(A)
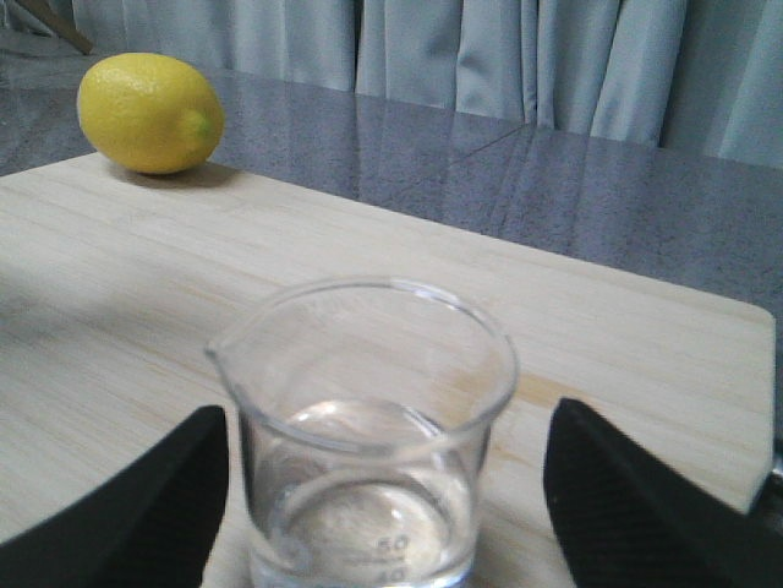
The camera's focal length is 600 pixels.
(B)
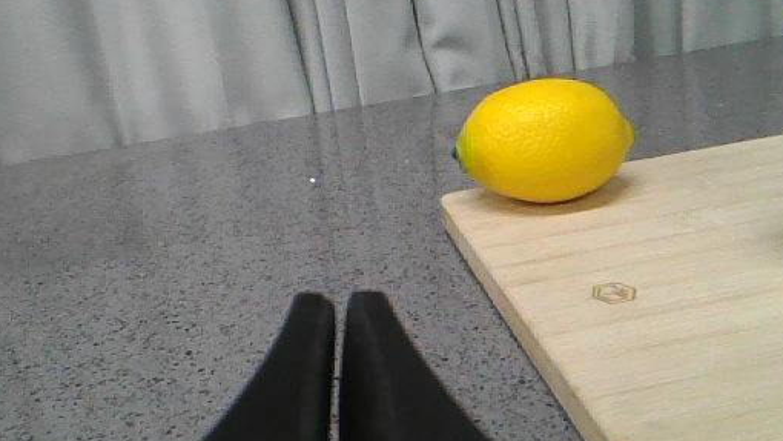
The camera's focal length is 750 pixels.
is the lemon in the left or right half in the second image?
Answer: right
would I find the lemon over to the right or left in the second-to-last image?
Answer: left
